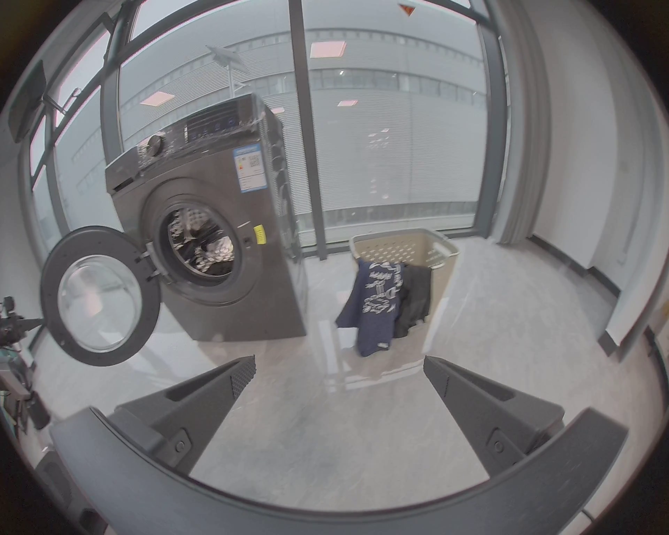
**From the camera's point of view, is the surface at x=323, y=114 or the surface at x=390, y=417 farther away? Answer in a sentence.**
The surface at x=323, y=114 lies farther out.

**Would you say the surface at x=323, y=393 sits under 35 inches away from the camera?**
yes

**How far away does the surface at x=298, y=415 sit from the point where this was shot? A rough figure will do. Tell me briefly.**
Roughly 19 inches from the viewpoint.

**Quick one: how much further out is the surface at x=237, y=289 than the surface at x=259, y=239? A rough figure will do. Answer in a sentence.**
That's about 4 inches.

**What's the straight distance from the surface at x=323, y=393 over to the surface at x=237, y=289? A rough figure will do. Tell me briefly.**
Estimated: 18 inches.

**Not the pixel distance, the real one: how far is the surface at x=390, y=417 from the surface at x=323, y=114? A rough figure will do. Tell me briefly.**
Around 59 inches.

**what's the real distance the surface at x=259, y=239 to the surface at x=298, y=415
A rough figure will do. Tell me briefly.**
approx 22 inches

